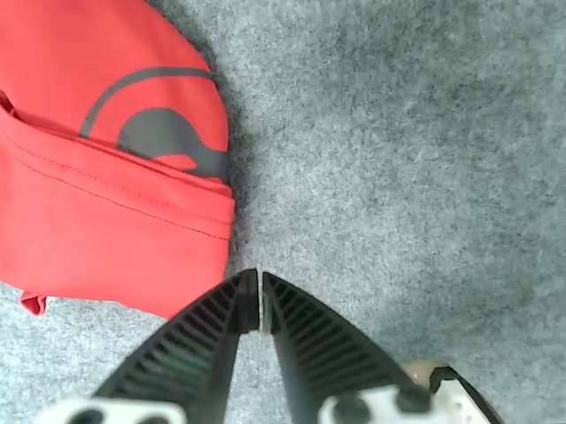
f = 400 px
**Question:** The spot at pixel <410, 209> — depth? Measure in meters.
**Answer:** 0.221

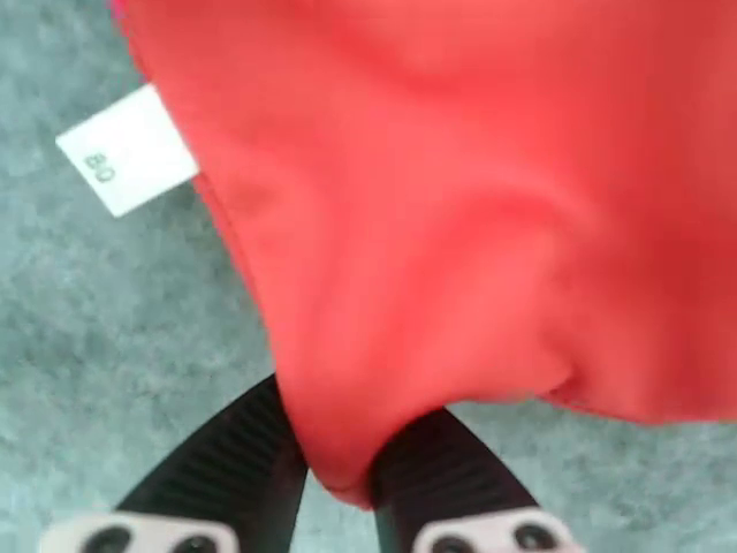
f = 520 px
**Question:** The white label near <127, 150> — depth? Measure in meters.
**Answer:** 0.094

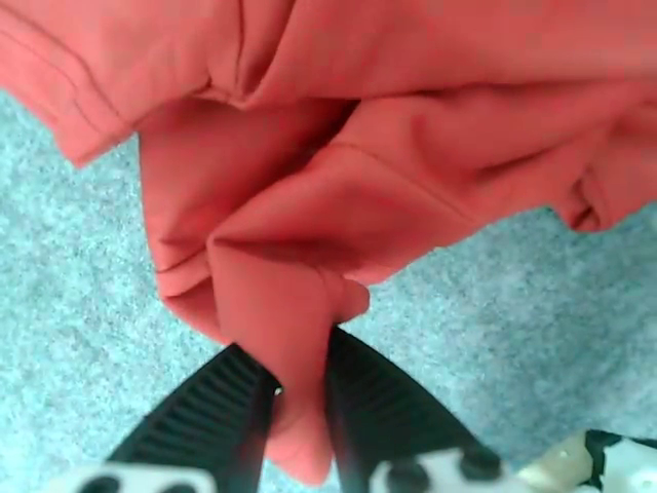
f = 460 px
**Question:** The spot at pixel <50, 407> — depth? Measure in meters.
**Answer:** 0.178

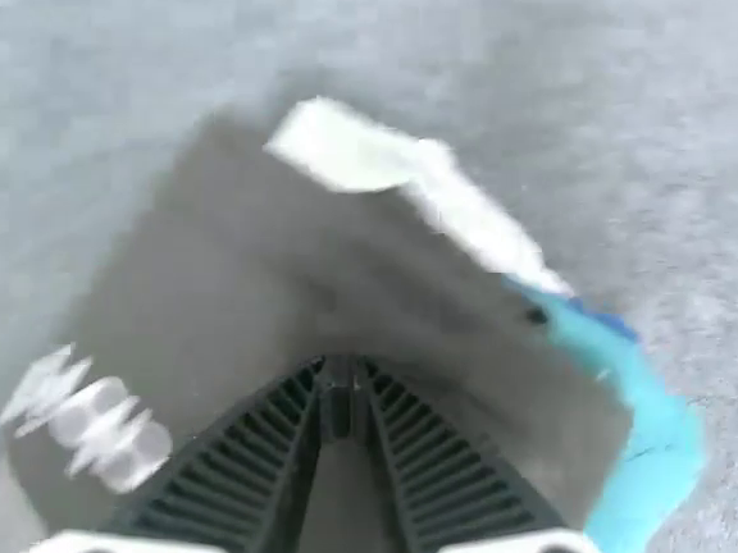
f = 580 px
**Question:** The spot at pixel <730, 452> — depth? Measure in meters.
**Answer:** 0.272

